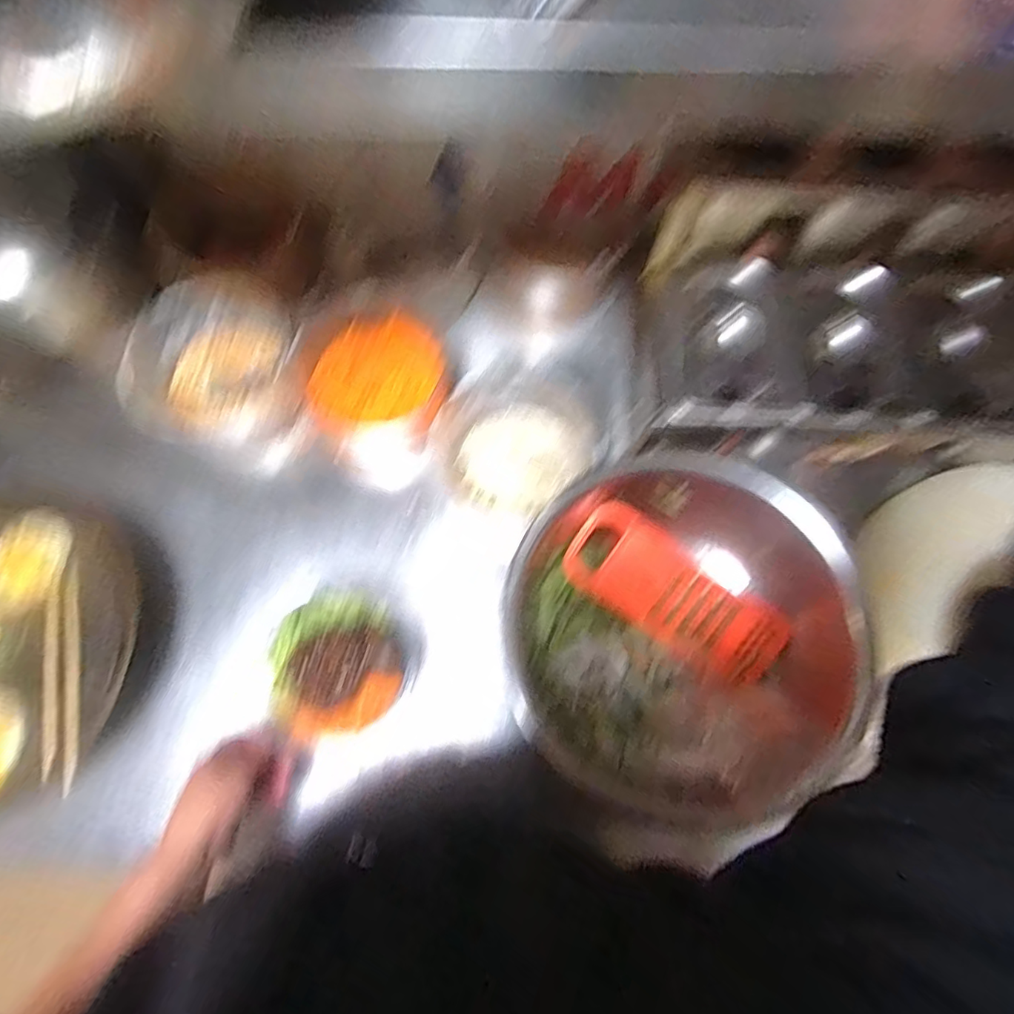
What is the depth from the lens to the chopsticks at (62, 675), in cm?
52.9
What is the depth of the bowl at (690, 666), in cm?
57.3
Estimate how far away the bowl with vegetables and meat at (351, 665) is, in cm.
56.9
